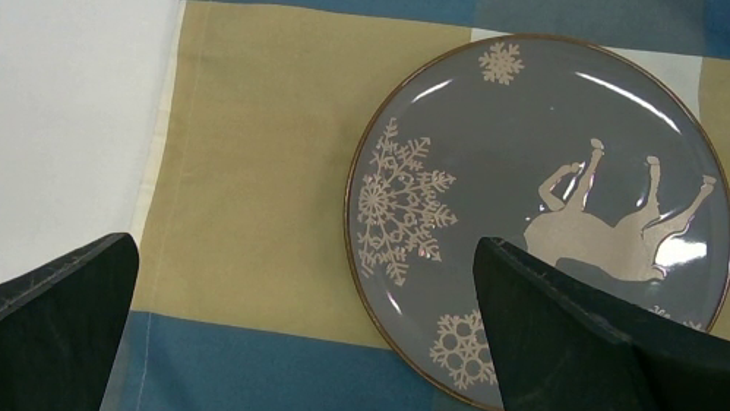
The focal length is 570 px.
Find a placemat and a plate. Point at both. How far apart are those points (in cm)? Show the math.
Placemat: at (259, 378), depth: about 32.3 cm
Plate: at (544, 144), depth: about 33.1 cm
Difference in the image plane: about 21.2 cm
Depth difference = 33.1 - 32.3 = 0.8 cm
Straight-line distance = sqrt(difference in the image plane^2 + depth difference^2) = sqrt(21.2^2 + 0.8^2) = 21.2 cm
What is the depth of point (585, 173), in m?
0.328
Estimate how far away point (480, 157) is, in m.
0.332
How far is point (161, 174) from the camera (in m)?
0.345
